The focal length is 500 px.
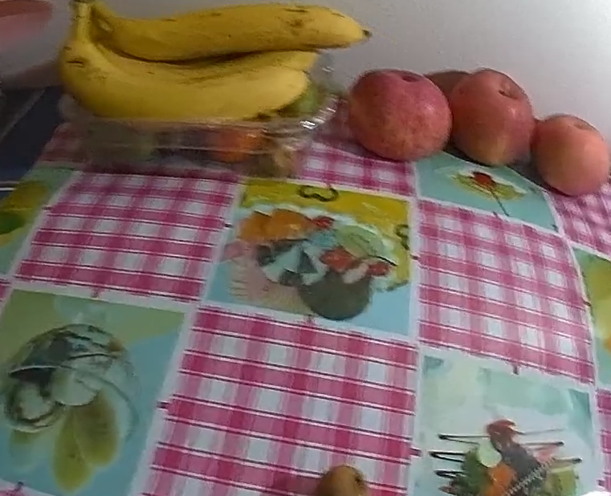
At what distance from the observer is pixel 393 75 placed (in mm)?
354

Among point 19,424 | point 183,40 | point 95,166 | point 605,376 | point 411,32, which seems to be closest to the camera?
point 19,424

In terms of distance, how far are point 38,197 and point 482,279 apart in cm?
30.9

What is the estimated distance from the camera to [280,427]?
0.225m

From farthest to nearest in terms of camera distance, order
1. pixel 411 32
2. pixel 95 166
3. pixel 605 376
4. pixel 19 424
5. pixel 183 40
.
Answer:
1. pixel 411 32
2. pixel 95 166
3. pixel 183 40
4. pixel 605 376
5. pixel 19 424

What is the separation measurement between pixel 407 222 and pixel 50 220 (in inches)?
9.43

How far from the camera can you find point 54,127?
0.392m

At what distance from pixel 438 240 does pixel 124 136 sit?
221 millimetres

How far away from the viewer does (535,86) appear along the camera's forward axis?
15.76 inches

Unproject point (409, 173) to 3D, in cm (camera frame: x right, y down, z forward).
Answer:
(8.0, -6.0, 37.4)

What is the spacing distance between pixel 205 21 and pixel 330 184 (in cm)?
14.7

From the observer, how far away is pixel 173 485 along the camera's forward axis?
0.199 meters

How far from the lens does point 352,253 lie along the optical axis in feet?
0.996

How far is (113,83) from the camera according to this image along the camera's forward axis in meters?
0.300

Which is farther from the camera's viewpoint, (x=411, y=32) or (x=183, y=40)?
(x=411, y=32)

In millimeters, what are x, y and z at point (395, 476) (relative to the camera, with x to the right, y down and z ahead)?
(46, 105, 215)

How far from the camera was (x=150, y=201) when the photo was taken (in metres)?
0.323

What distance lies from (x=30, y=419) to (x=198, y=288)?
11.8 cm

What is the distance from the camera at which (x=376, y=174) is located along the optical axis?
0.369 meters

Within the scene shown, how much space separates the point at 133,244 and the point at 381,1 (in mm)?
284

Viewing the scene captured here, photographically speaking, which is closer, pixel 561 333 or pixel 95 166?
pixel 561 333

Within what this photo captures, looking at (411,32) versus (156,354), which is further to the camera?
(411,32)

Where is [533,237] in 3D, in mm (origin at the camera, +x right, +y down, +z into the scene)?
(168, -18, 340)
